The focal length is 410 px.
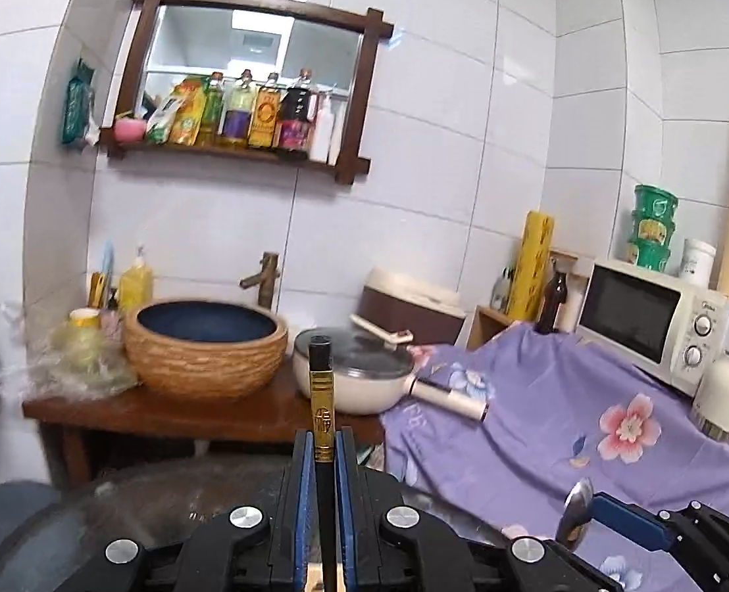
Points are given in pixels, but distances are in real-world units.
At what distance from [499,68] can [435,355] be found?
3.442 ft

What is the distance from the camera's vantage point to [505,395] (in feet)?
3.049

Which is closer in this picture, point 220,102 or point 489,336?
point 220,102

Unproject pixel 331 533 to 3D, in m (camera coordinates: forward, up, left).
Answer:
(0.106, -0.071, 0.009)

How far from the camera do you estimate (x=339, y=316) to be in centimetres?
125.9

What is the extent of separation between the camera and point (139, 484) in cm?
49.6

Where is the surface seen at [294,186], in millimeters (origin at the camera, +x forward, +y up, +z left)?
(1127, 320, 197)

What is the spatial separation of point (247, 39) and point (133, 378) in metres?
0.984

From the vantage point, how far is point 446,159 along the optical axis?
125.1cm

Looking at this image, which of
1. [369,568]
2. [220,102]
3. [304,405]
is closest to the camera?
[369,568]

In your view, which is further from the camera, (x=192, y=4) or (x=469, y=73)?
(x=469, y=73)

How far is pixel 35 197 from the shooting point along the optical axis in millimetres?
602

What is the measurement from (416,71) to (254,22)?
526 mm

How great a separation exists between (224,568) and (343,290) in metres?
1.192

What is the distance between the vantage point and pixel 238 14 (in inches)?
37.35

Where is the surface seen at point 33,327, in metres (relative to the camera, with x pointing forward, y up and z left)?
(0.628, -0.047, 0.680)

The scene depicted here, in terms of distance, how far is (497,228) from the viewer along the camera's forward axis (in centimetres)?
136.8

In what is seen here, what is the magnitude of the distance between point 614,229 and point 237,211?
113.1cm

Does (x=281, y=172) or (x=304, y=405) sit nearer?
(x=304, y=405)

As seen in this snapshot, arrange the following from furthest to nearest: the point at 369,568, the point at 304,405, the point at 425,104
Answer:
the point at 425,104, the point at 304,405, the point at 369,568

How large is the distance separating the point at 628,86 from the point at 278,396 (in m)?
1.418

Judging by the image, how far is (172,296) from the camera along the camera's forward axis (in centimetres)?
107.8

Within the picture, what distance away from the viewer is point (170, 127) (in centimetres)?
89.9
